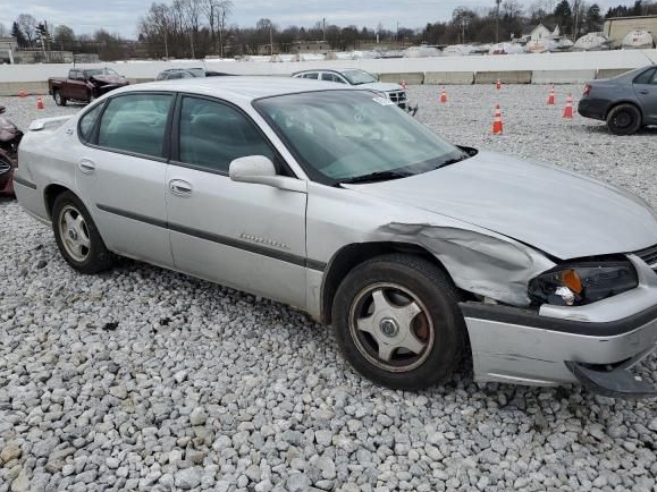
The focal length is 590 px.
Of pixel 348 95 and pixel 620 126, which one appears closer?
pixel 348 95

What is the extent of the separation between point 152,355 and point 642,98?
1141 cm

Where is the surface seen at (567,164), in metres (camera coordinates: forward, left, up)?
(9.13, -3.73, 1.26)

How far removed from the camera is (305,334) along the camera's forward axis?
12.5 feet

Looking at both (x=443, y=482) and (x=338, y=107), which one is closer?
(x=443, y=482)

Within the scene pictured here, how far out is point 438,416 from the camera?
9.68 ft

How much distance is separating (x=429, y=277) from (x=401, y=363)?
0.52m

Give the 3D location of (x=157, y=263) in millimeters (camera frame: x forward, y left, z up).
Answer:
(4202, 1219, -125)

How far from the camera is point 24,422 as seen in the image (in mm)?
2984

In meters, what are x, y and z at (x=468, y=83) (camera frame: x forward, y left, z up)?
(28.34, -6.72, 7.84)

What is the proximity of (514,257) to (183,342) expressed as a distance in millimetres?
2180

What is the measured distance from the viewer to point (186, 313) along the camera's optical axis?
415 cm

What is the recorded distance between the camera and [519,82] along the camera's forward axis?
1070 inches

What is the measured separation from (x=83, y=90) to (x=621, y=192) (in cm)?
2197

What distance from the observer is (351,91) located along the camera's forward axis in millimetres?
4248

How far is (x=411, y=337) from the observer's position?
2.96 metres

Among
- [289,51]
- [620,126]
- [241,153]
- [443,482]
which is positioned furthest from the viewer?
[289,51]

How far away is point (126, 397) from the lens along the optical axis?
126 inches

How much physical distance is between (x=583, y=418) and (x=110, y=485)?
7.37 ft

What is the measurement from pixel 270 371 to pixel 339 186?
3.75 feet

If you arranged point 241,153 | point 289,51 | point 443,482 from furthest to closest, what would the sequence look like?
1. point 289,51
2. point 241,153
3. point 443,482

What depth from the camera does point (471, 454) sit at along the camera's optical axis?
106 inches

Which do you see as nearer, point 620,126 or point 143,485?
point 143,485
